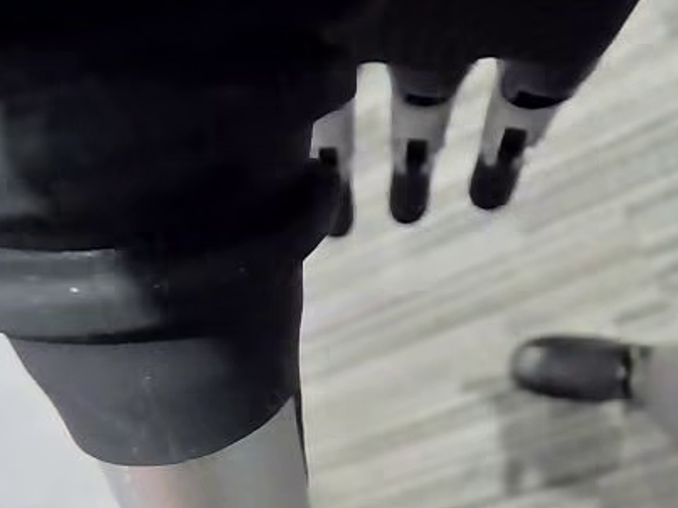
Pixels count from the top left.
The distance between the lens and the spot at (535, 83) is 4.1 inches.
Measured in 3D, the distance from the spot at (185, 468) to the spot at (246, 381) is 0.6 inches.
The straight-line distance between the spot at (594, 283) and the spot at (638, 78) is 9.5 inches.
